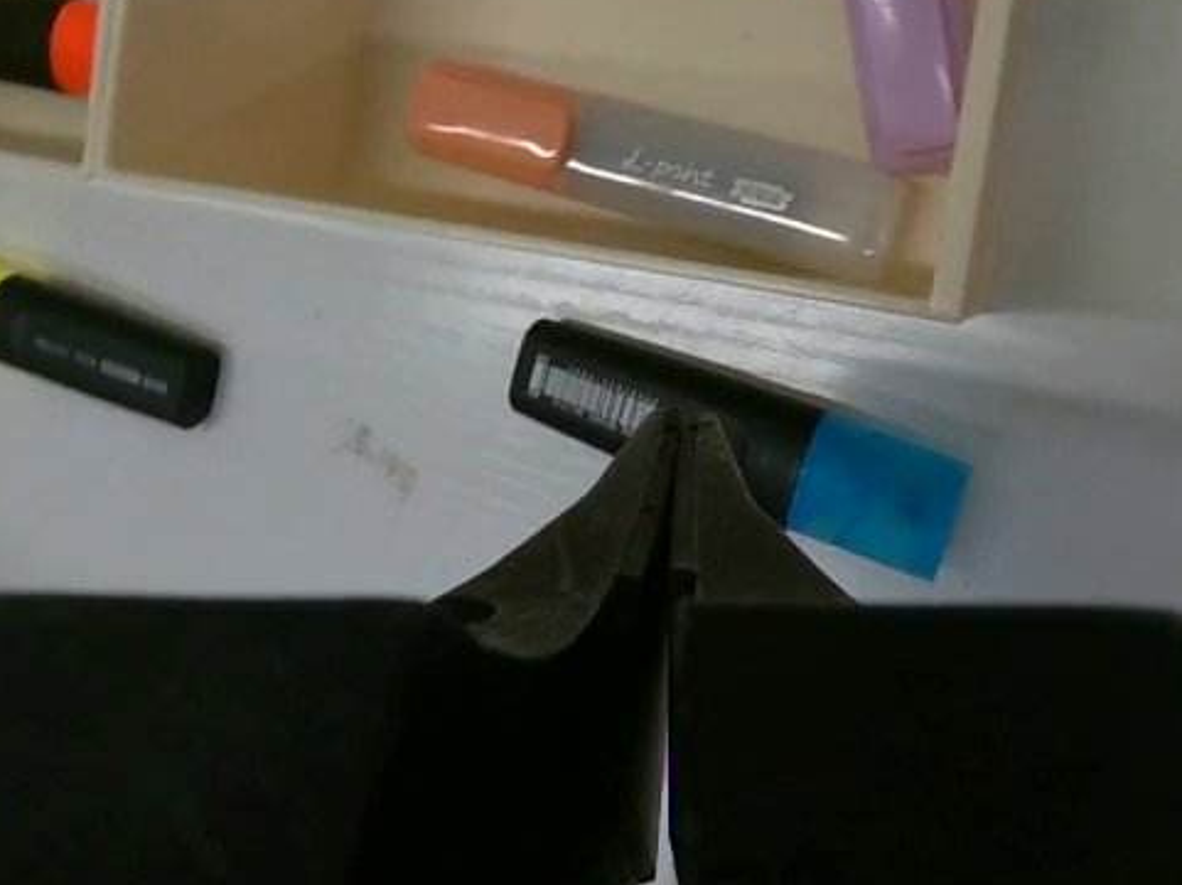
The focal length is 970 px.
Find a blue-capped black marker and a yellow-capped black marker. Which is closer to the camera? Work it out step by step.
Blue-capped black marker: at (836, 478), depth ~ 19.7 cm
Yellow-capped black marker: at (55, 333), depth ~ 26.9 cm
Depths: 19.7 < 26.9
Answer: blue-capped black marker
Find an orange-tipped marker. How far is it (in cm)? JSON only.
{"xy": [23, 38], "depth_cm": 26.6}
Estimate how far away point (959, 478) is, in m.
0.193
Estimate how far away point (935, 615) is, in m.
0.034
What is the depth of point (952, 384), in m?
0.205
